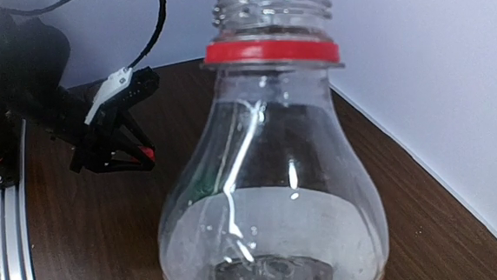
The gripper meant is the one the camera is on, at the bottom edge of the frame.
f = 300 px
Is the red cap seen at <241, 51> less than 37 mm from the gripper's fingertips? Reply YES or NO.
NO

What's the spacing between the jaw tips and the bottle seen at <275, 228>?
4.9 cm

